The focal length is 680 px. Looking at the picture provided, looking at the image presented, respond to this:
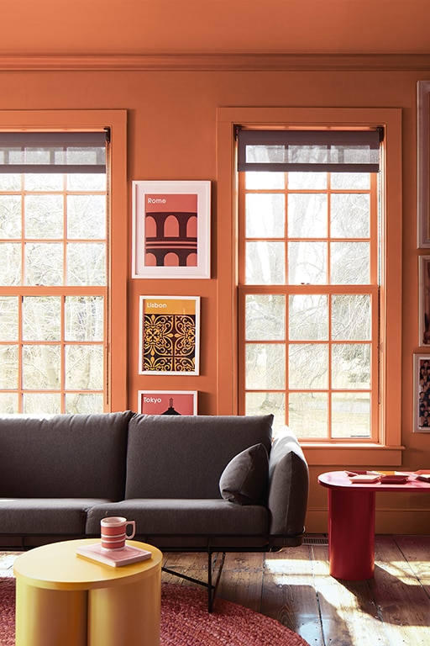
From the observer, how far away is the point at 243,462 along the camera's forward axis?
3.70 metres

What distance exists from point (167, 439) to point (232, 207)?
1.80 metres

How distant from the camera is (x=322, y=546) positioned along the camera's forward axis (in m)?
4.64

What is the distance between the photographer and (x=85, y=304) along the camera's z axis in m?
5.14

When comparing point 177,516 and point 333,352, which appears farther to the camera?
point 333,352

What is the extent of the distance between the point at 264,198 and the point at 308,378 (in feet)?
4.56

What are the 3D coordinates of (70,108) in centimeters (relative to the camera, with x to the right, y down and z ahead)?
(-107, -159, 505)

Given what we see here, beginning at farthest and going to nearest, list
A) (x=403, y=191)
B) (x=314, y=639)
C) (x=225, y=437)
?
(x=403, y=191) → (x=225, y=437) → (x=314, y=639)

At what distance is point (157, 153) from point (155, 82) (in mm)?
523

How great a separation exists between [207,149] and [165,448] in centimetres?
222

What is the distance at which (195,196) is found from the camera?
4.99 m

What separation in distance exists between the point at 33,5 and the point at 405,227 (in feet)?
9.64

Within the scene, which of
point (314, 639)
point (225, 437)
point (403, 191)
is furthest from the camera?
point (403, 191)

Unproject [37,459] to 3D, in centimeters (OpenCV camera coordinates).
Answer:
(-111, 85, 424)

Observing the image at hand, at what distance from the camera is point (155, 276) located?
197 inches

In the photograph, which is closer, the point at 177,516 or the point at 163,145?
the point at 177,516

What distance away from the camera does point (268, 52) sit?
4.92m

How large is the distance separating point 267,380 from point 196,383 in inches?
21.1

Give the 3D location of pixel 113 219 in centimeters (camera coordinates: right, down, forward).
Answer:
(-75, -76, 502)

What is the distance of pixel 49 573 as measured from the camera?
2656 mm

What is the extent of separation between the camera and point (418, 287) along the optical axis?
4980mm

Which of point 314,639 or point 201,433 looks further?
point 201,433

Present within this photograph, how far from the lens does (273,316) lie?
5113 millimetres
